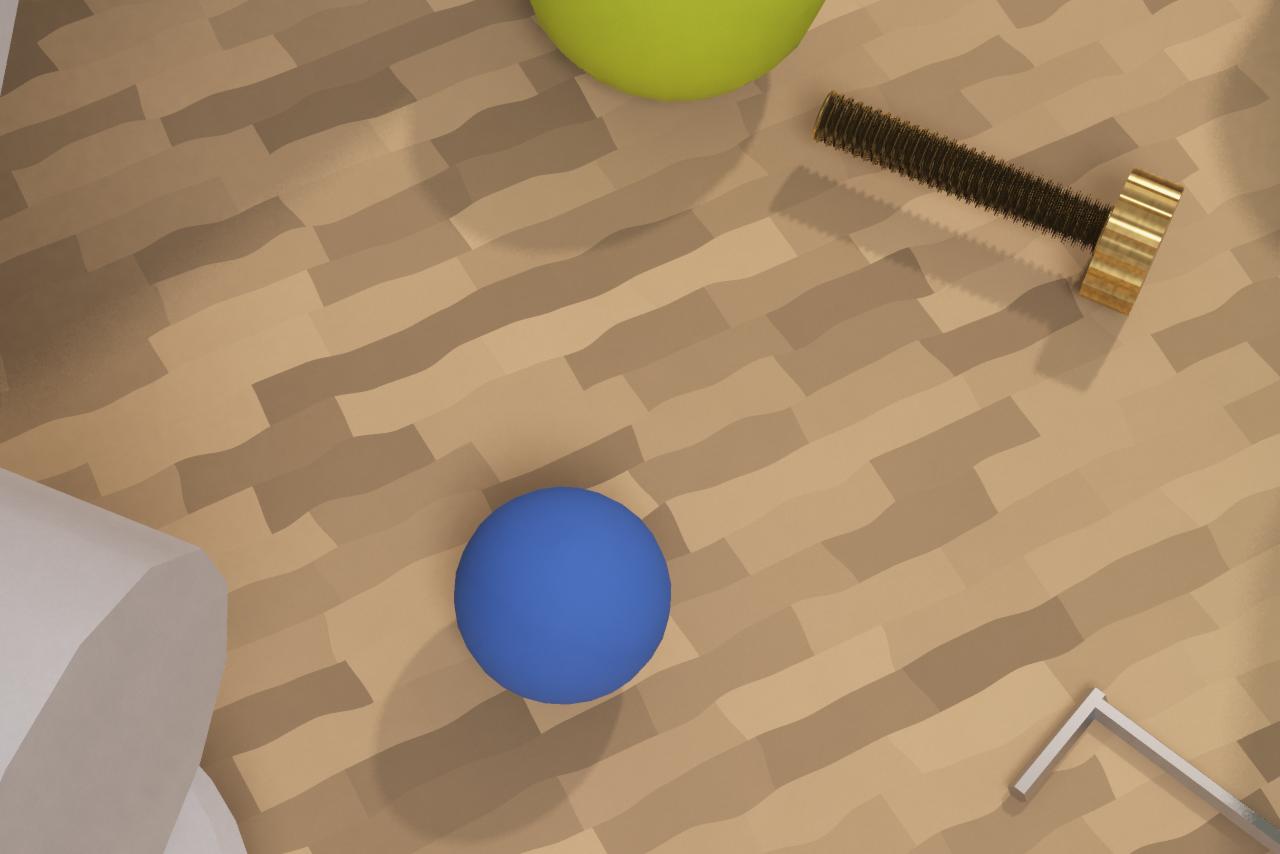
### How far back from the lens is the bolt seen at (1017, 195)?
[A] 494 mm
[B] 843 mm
A

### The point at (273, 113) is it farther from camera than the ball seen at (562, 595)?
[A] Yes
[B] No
A

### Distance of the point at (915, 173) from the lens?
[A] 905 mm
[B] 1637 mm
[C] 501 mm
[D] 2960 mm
C

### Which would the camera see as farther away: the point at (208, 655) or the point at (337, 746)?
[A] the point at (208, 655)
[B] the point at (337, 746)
B

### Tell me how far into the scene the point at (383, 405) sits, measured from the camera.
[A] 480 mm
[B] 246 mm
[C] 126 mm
A

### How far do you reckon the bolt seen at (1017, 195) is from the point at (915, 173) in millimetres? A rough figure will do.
22 mm

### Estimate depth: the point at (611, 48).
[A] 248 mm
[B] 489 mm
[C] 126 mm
B

